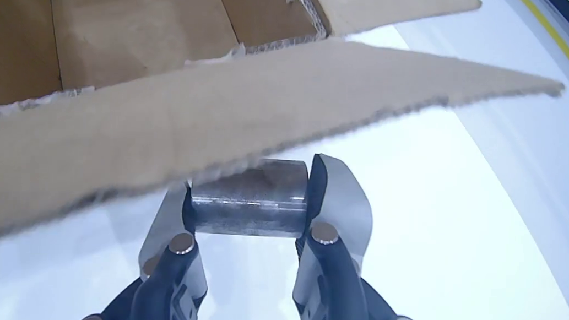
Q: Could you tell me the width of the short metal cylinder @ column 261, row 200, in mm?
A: 29
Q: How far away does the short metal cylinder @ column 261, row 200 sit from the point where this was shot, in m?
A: 0.110
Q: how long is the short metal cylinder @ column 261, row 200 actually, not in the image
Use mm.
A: 47
